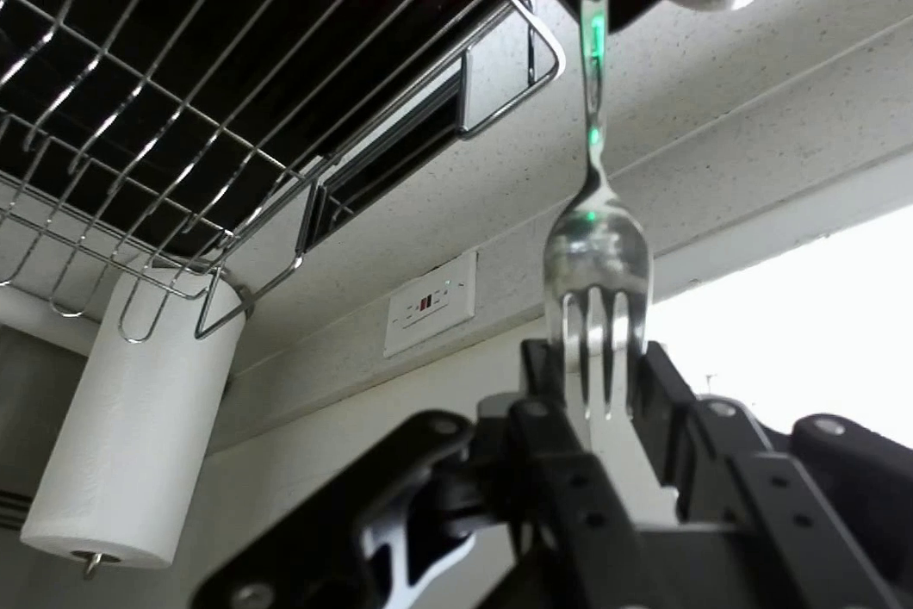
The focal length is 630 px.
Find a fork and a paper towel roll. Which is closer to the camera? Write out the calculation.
Fork: pixel (595, 245), depth ≈ 15.2 cm
Paper towel roll: pixel (130, 422), depth ≈ 57.4 cm
Compare the depths: 15.2 < 57.4
Answer: fork
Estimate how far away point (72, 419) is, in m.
0.581
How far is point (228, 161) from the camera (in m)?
0.438
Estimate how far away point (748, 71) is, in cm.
46.5
